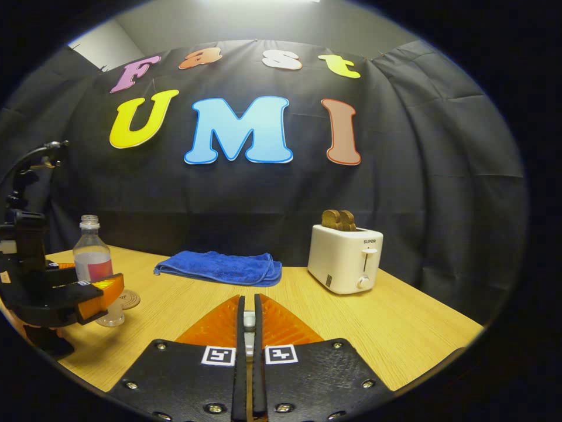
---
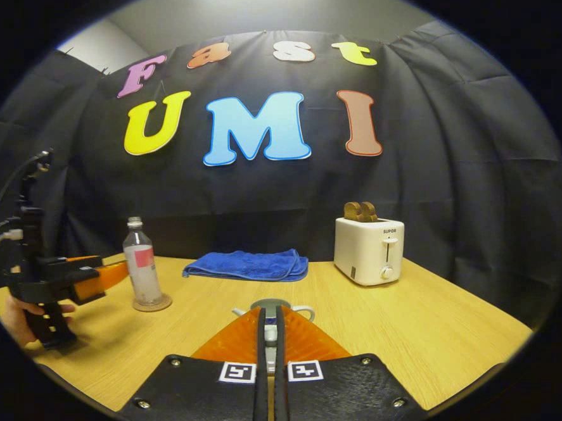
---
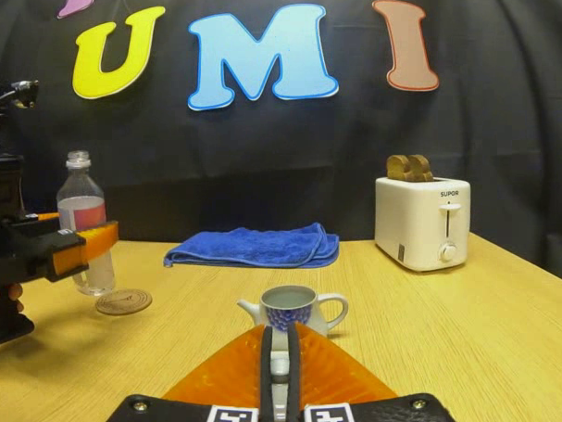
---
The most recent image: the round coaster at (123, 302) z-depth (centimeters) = 38.9
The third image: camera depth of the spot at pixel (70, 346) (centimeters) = 25.4
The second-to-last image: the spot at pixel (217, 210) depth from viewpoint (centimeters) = 63.6
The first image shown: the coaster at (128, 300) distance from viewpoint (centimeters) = 23.7
